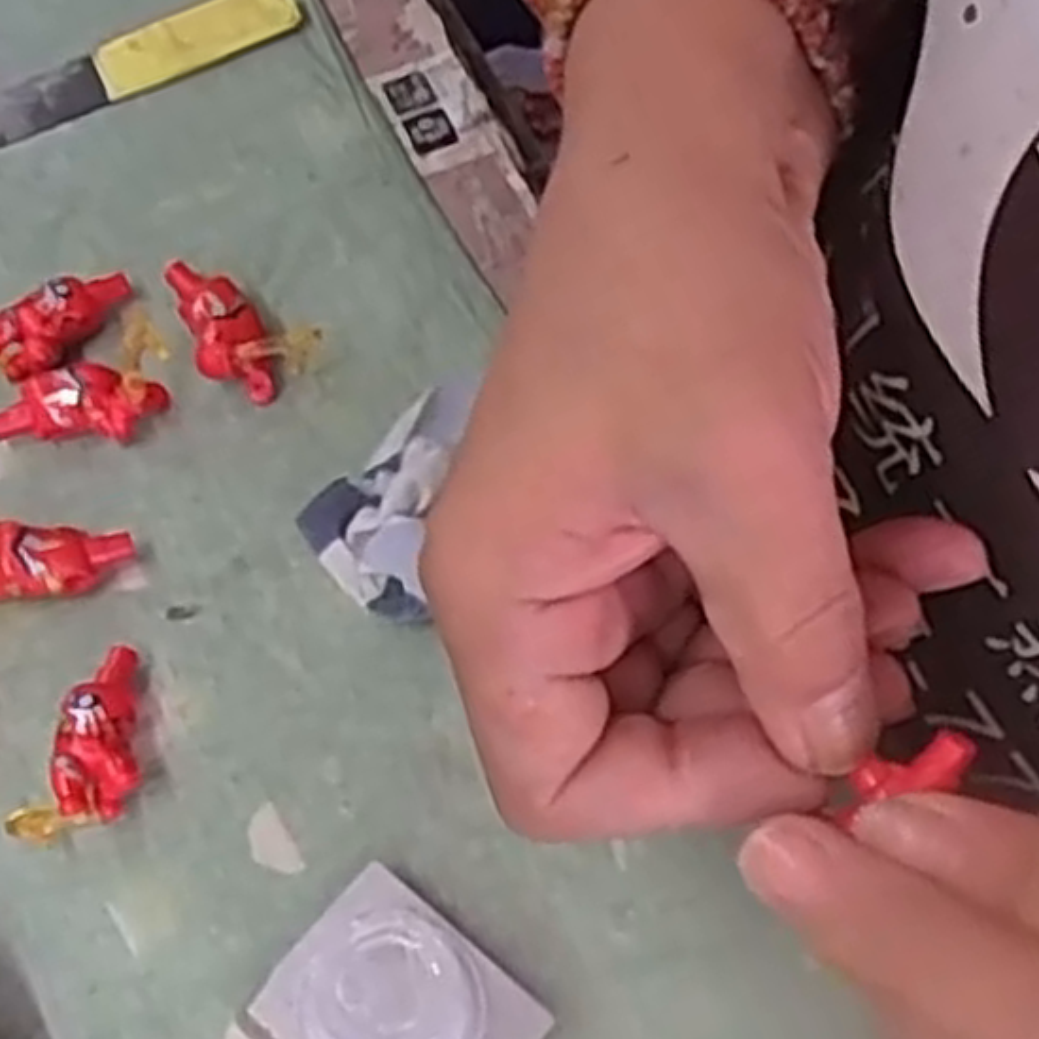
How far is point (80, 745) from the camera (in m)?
0.298
